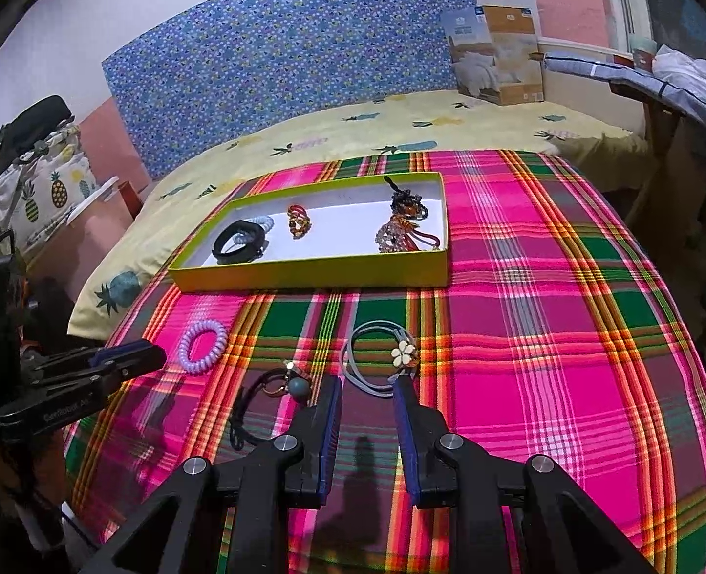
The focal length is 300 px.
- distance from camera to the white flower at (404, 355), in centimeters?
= 16.9
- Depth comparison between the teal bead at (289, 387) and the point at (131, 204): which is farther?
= point at (131, 204)
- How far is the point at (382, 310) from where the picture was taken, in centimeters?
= 21.6
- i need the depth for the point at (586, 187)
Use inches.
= 11.3
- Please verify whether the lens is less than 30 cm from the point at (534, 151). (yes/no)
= no
